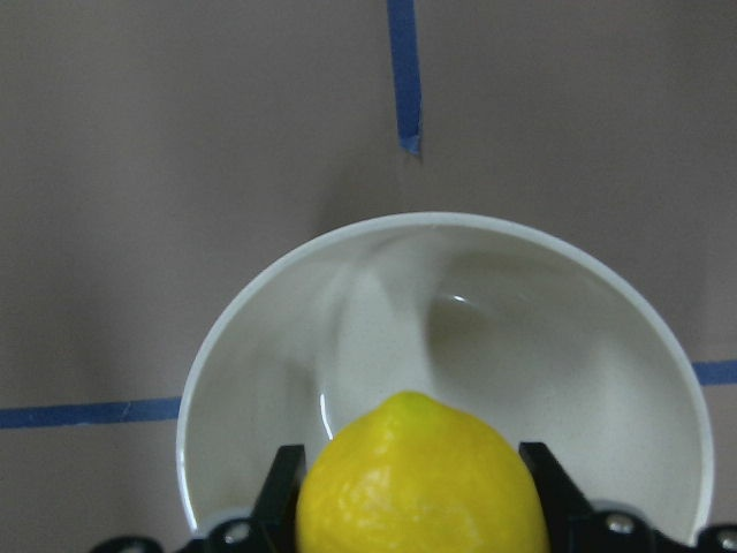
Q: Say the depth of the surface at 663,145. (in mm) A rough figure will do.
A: Around 197 mm.
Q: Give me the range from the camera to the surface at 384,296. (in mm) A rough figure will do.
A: Roughly 212 mm from the viewpoint.
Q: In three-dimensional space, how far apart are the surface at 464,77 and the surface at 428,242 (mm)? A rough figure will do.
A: They're about 63 mm apart.
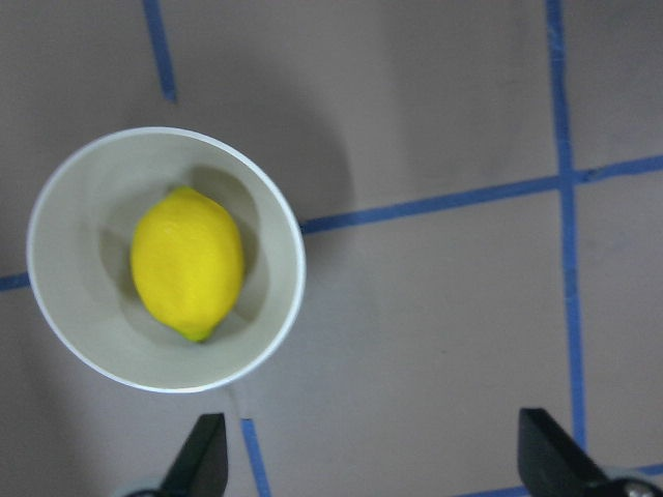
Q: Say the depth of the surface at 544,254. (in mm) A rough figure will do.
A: Around 333 mm.
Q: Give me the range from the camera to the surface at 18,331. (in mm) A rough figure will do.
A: Roughly 348 mm from the viewpoint.
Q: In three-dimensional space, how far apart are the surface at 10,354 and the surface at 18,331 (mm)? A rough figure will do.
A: They're about 20 mm apart.
